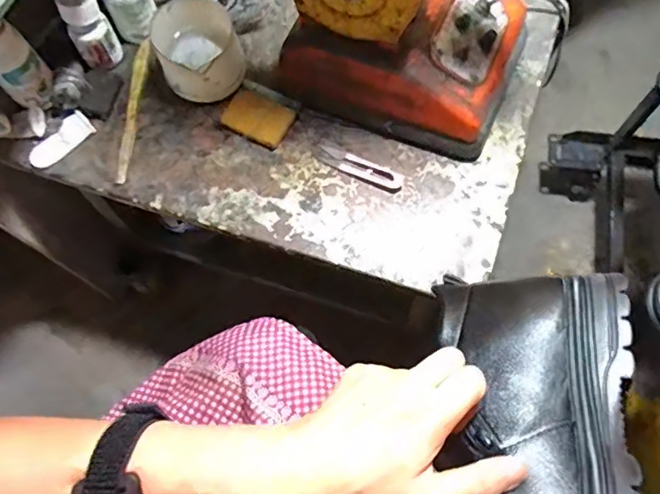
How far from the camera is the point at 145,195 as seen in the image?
55.8 cm

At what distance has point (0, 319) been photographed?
3.010ft

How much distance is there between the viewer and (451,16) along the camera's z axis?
1.726ft

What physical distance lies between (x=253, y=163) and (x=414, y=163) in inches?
6.90

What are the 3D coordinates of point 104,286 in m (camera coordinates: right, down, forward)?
(-0.356, 0.064, 0.834)

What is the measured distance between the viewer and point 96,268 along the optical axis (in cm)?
80.5

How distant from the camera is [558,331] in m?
0.32

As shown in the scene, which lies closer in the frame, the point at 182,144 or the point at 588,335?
the point at 588,335

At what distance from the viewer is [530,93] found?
589 mm

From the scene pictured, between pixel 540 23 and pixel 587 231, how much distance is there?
1.507 ft

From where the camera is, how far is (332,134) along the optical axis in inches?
22.75

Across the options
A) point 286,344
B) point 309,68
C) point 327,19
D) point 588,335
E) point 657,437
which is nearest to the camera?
point 588,335

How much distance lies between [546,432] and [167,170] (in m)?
0.46

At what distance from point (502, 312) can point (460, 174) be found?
0.24 meters

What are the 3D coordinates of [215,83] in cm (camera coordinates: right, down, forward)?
(-12.1, -17.3, 56.8)

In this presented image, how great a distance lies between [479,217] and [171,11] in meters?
0.40

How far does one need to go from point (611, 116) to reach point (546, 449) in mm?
994

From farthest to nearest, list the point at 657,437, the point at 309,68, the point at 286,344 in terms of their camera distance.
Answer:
the point at 657,437, the point at 309,68, the point at 286,344

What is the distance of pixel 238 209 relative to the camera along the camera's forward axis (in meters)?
0.55

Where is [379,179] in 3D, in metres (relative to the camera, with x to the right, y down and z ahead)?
(0.054, -0.071, 0.555)

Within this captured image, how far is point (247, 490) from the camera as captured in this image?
0.833 feet

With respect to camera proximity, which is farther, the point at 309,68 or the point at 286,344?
the point at 309,68

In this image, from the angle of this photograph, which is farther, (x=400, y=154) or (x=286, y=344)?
(x=400, y=154)
